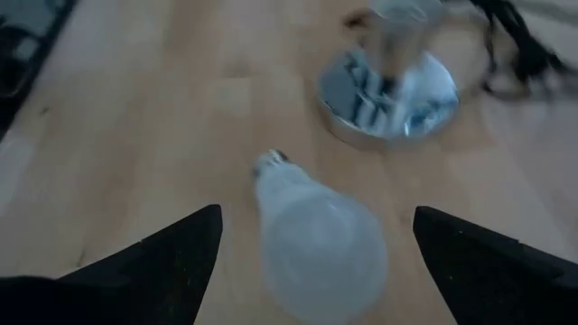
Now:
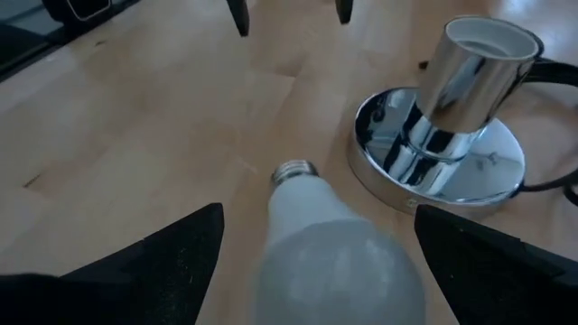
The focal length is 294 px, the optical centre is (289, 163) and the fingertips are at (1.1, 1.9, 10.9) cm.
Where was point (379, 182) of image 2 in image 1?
[357, 137]
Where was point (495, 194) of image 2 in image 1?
[441, 114]
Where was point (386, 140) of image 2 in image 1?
[349, 100]
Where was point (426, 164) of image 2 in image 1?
[384, 109]
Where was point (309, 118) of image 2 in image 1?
[278, 105]
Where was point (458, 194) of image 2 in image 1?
[416, 125]
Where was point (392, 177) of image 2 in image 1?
[365, 129]
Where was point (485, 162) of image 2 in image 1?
[425, 91]
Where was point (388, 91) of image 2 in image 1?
[334, 57]
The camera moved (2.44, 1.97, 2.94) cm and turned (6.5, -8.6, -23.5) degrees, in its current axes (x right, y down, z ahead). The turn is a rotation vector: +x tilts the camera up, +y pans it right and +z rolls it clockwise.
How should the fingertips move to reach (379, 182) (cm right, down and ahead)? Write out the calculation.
In image 1: (357, 137)
Lens distortion: small
Corrected for the turn = (357, 137) rotated by (-6.5, 8.6, 23.5) degrees = (403, 209)
Disparity in y = 209 - 182 = 27 px
Pixels from centre = 209 - 163 = 46 px
Depth = (focal length * move down - pixels from centre * move ahead) / disparity = (294 * 1.97 - 46 * 2.94) / 27 = (579.18 - 135.24) / 27 = 443.94 / 27 = 16.4 cm
Right of the camera = (x - centre x) * depth / focal length = (379 - 289) * 16.4 / 294 = 5.0 cm
Down from the camera = (y - centre y) * depth / focal length = (182 - 163) * 16.4 / 294 = 1.1 cm
Offset = (right, down, depth) - fingertips = (5.0, 1.1, 16.4) - (1.1, 1.9, 10.9) = (3.9, -0.8, 5.5) cm
Between the fingers? no
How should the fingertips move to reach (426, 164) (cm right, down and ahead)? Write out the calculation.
In image 1: (384, 109)
Lens distortion: small
Corrected for the turn = (384, 109) rotated by (-6.5, 8.6, 23.5) degrees = (442, 194)
Disparity in y = 194 - 164 = 30 px
Pixels from centre = 194 - 163 = 31 px
Depth = (focal length * move down - pixels from centre * move ahead) / disparity = (294 * 1.97 - 31 * 2.94) / 30 = (579.18 - 91.14) / 30 = 488.04 / 30 = 16.3 cm
Right of the camera = (x - centre x) * depth / focal length = (426 - 289) * 16.3 / 294 = 7.6 cm
Down from the camera = (y - centre y) * depth / focal length = (164 - 163) * 16.3 / 294 = 0.1 cm
Offset = (right, down, depth) - fingertips = (7.6, 0.1, 16.3) - (1.1, 1.9, 10.9) = (6.5, -1.8, 5.4) cm
Between the fingers? no
